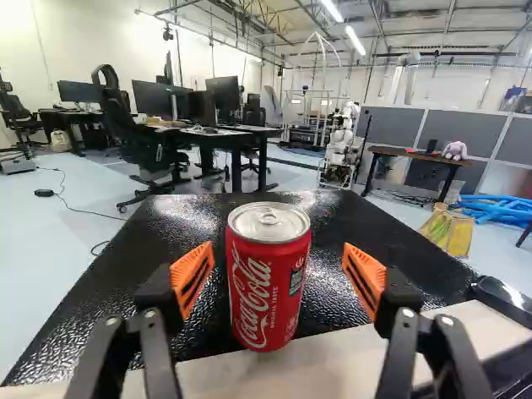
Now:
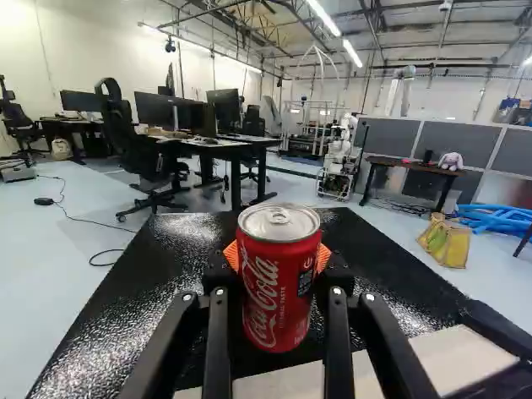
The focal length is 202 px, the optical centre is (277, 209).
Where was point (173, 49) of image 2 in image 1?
[171, 37]
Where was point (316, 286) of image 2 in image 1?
moved
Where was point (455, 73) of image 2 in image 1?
[460, 62]
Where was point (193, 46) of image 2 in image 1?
[192, 33]
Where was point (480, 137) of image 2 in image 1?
[485, 126]
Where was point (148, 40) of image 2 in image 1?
[145, 27]
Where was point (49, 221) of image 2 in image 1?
[49, 212]
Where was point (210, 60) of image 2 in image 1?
[209, 48]
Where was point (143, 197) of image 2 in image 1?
[144, 188]
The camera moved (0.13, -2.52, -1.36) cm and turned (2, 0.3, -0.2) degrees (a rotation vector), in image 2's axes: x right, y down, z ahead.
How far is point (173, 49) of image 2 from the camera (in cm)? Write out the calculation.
Same point in image 1: (171, 37)
Lens distortion: small
With the camera's turn undone = (171, 37) rotated by (-2, -0.3, 0.2) degrees = (173, 48)
Shift in y = 48 - 49 = -1 px, too small to triangulate
Depth by eye ≈ 451.6 cm
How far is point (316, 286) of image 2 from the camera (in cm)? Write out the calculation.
Same point in image 1: it moved, so can't triangulate
Depth by eye ≈ 14.7 cm
